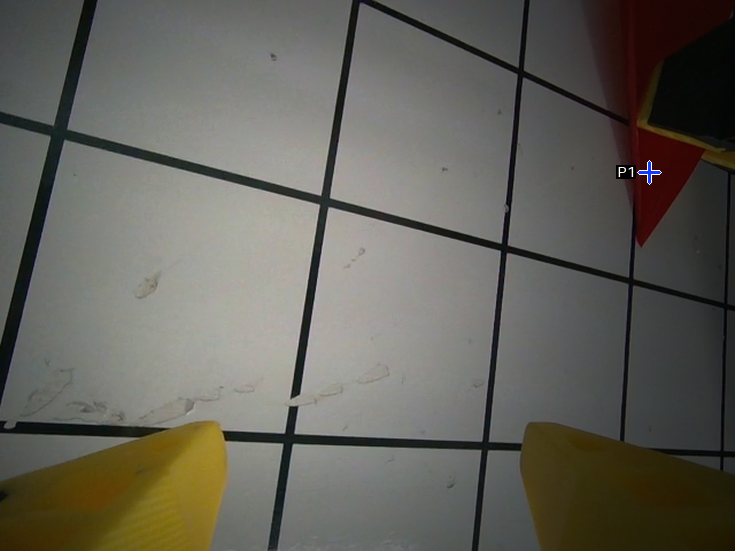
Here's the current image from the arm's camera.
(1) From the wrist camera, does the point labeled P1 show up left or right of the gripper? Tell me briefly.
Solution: Right.
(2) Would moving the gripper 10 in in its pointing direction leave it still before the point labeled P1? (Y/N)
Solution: N.
